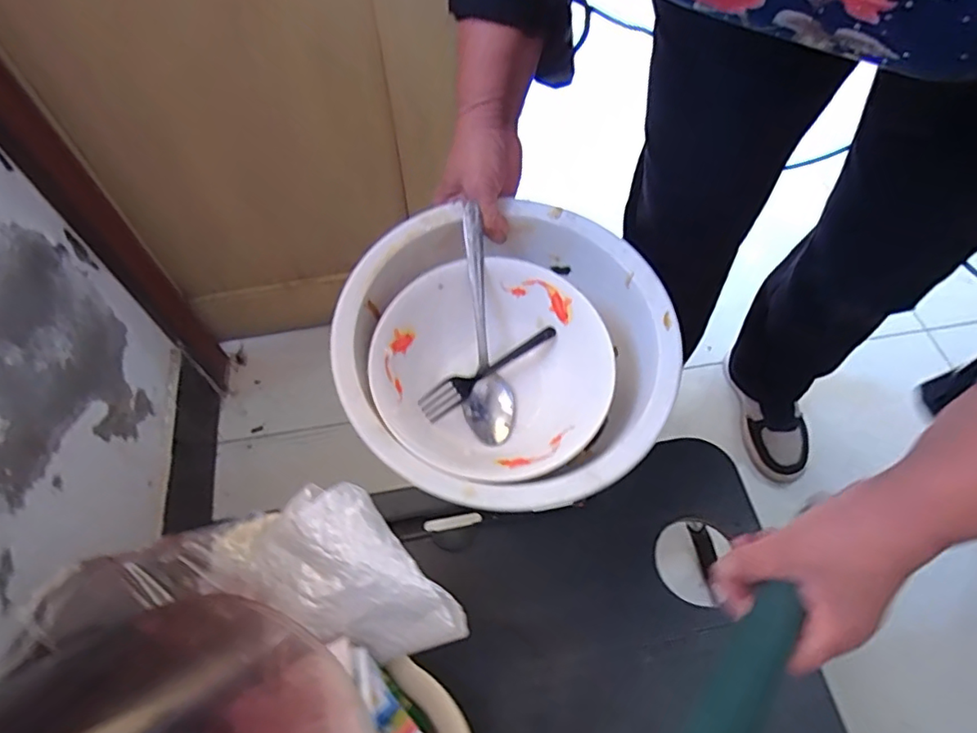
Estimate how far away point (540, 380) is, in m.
0.37
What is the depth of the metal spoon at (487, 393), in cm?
40.6
